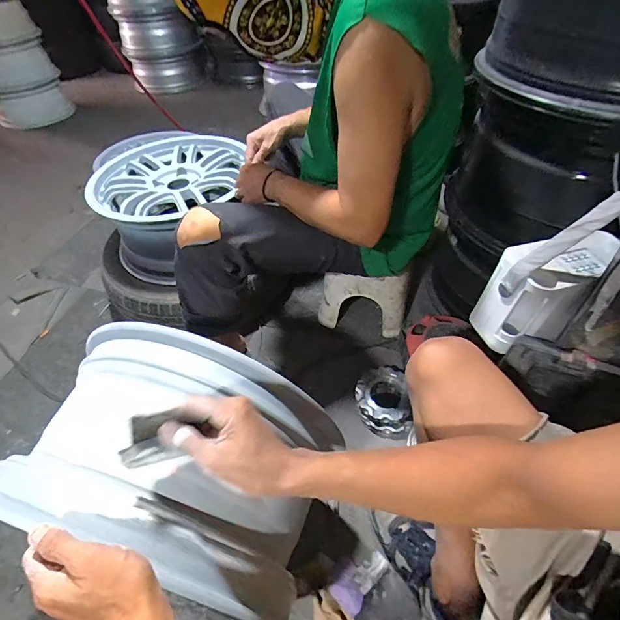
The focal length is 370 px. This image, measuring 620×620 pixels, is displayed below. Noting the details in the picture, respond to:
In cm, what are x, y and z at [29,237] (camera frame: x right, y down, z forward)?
(-98.7, -25.6, 131.2)

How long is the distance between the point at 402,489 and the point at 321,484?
76 millimetres

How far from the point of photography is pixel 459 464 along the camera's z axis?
1.140 ft

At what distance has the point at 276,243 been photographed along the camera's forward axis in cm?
65.9

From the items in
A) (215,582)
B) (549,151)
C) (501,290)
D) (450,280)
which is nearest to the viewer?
(215,582)

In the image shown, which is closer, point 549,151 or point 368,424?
point 549,151

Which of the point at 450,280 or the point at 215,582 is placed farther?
the point at 450,280

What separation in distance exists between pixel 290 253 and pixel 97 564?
53.0 centimetres

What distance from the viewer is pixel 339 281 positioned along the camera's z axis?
0.923 meters

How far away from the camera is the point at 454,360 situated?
1.515ft

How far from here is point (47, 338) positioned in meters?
1.047

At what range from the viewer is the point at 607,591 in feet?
1.153

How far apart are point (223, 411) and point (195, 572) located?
15.5 cm

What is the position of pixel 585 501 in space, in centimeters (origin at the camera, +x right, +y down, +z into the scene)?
(21.0, 14.6, 28.4)

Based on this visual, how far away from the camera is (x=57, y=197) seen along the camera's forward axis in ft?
4.796

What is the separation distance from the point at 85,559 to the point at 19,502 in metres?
0.120

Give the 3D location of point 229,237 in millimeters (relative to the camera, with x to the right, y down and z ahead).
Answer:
(-133, -120, 614)

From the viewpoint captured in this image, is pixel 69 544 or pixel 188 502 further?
pixel 188 502

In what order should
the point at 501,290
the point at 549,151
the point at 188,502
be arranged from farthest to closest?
the point at 549,151, the point at 501,290, the point at 188,502

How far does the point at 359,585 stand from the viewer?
635mm

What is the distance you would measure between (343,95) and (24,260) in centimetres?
124.6

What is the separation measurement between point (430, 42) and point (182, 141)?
0.709 metres

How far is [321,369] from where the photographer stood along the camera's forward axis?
2.973ft
